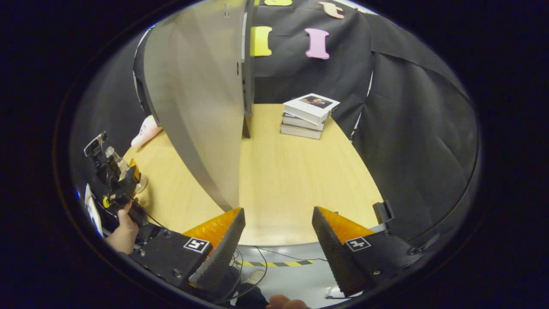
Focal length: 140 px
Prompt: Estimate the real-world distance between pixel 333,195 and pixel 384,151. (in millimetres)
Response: I'd say 713 millimetres.

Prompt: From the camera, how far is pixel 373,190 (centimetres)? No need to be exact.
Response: 32 centimetres, roughly.

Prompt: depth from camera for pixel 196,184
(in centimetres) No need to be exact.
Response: I'd say 33 centimetres.

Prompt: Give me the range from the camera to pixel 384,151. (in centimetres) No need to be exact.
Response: Its depth is about 71 centimetres.

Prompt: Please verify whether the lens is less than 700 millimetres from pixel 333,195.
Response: yes

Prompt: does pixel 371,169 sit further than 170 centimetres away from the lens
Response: no

